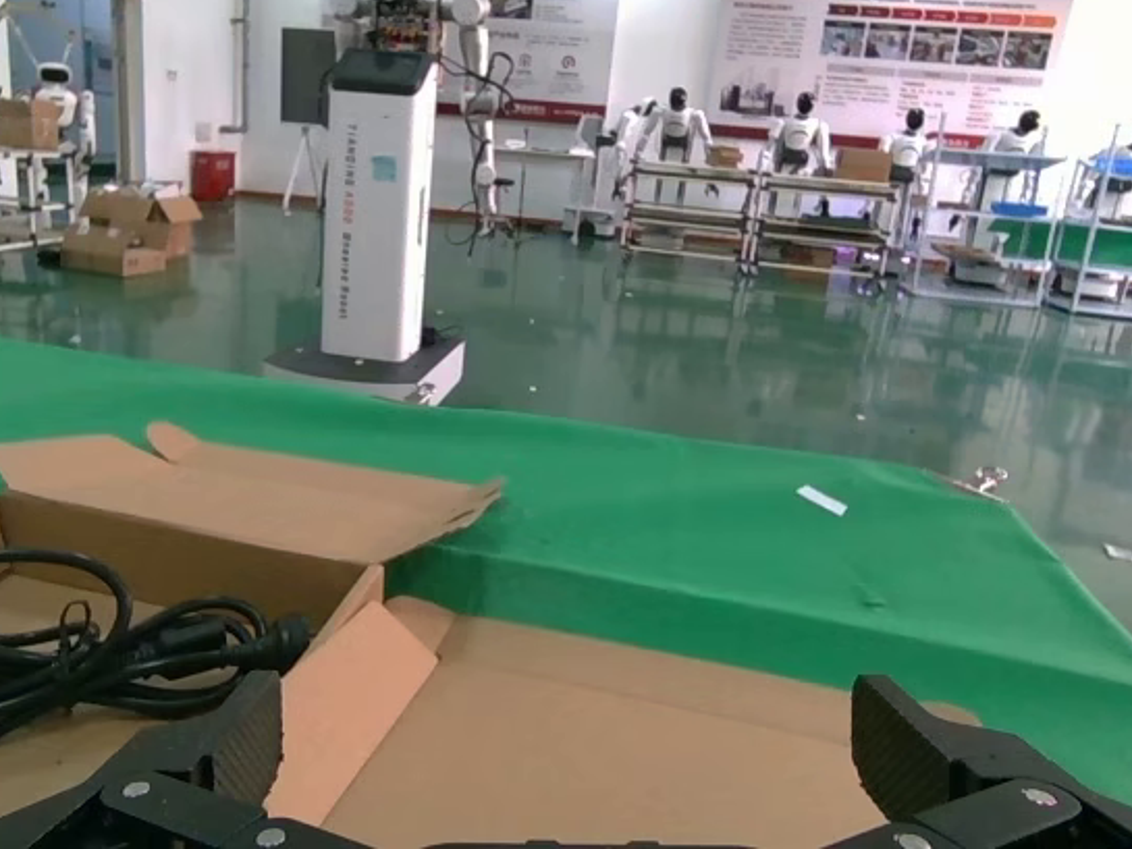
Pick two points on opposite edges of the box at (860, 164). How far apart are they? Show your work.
Real size ≈ 35.4 cm
Opposite edges: (837, 162), (890, 168)
Size in pixels = sqrt((890 - 837)^2 + (168 - 162)^2) = 53 px
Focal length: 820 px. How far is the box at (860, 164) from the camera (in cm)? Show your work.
Depth = focal length * real size / size in pixels = 820 * 35.4 / 53 = 547.7 cm
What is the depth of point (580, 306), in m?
4.69
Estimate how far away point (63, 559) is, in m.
0.42
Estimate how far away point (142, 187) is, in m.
5.15
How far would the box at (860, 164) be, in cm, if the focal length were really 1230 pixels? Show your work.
Depth = focal length * real size / size in pixels = 1230 * 35.4 / 53 = 821.5 cm
